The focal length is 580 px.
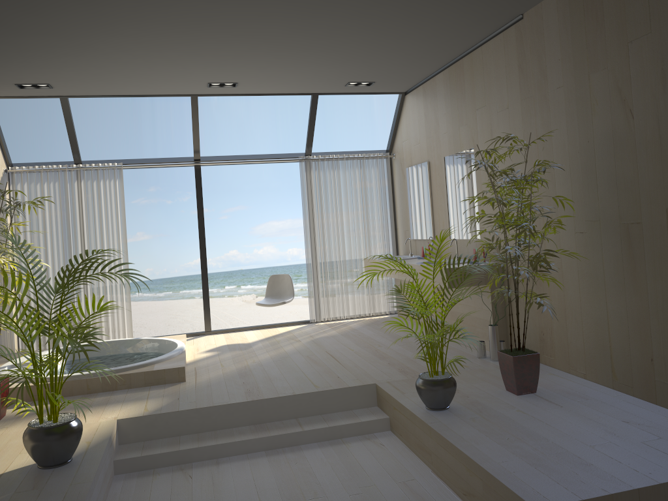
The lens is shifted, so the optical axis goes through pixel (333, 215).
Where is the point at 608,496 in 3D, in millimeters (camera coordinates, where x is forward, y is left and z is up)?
(2407, -1144, -1168)

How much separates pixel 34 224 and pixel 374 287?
4035 millimetres

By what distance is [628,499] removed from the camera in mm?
2431

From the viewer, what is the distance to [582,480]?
2550 mm

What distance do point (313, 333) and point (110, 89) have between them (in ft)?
11.2

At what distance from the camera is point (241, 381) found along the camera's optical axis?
15.3 ft

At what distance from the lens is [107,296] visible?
658 cm

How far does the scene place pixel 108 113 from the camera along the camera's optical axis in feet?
53.2

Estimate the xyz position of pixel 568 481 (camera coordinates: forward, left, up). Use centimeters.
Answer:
(255, -104, -117)

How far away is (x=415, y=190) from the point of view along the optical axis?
6.80 metres

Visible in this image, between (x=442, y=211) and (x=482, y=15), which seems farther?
(x=442, y=211)

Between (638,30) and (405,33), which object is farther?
(405,33)

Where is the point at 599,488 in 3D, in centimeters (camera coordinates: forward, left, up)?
(246, -113, -116)

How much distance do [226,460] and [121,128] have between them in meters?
14.3

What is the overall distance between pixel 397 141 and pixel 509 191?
3749 mm

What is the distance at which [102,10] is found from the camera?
12.8ft

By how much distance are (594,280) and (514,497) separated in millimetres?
1900

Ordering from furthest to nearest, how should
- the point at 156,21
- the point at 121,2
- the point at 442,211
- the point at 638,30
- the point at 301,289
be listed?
the point at 301,289, the point at 442,211, the point at 156,21, the point at 121,2, the point at 638,30

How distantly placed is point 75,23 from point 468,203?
3.69 metres

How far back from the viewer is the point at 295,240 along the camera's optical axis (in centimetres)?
1745

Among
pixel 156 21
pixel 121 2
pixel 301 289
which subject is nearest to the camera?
pixel 121 2

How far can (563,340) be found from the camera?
4286mm

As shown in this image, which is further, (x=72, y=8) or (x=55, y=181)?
(x=55, y=181)
